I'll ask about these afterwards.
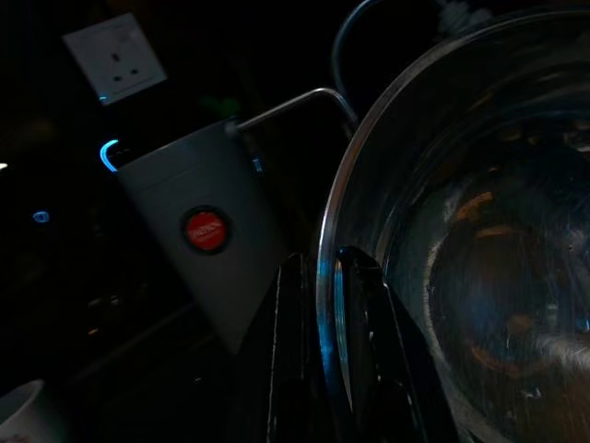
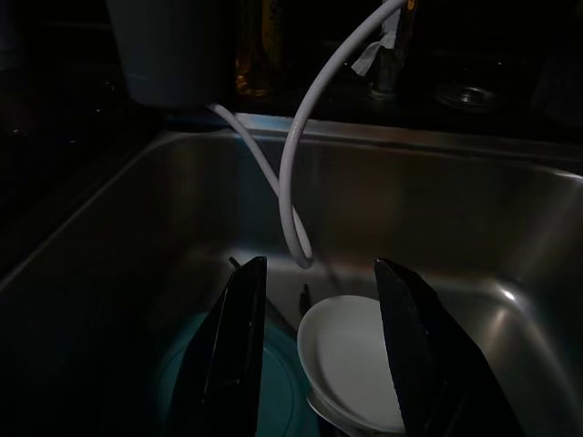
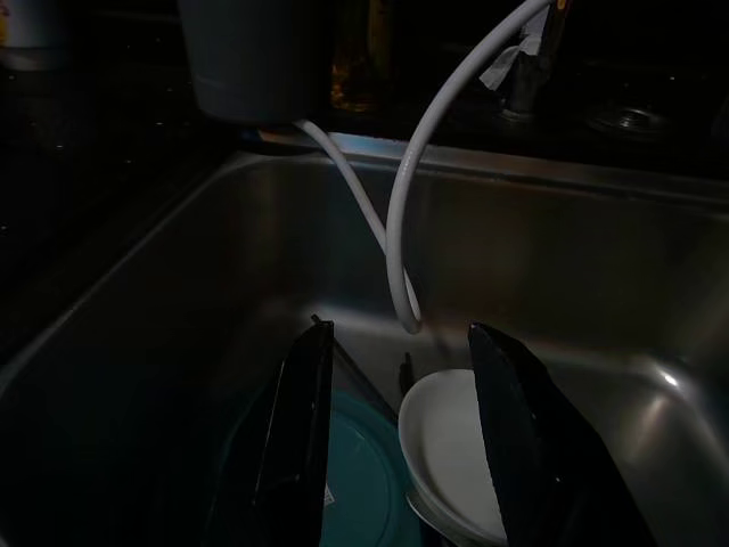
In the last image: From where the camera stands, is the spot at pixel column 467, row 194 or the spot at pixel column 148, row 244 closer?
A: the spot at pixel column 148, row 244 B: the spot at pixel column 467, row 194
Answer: A
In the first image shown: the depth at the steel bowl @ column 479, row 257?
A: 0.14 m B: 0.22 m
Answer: A
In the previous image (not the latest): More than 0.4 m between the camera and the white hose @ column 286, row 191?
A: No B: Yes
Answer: A
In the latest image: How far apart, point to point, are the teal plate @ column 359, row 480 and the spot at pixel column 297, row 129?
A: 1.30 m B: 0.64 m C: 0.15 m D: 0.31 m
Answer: D
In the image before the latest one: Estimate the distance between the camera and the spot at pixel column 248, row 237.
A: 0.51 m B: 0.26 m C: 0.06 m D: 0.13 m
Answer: A
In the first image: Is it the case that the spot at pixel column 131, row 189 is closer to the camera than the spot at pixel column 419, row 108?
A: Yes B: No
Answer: B
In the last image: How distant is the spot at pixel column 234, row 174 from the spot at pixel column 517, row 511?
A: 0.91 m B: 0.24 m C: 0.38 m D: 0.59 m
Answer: C
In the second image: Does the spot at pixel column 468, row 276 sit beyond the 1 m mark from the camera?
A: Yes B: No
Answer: B
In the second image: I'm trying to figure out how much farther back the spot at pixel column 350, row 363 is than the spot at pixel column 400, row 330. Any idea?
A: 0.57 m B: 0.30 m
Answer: B
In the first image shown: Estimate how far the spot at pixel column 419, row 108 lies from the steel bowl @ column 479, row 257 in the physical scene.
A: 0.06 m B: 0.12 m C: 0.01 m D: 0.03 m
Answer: A
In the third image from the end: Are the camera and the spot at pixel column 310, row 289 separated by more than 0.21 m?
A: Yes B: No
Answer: B
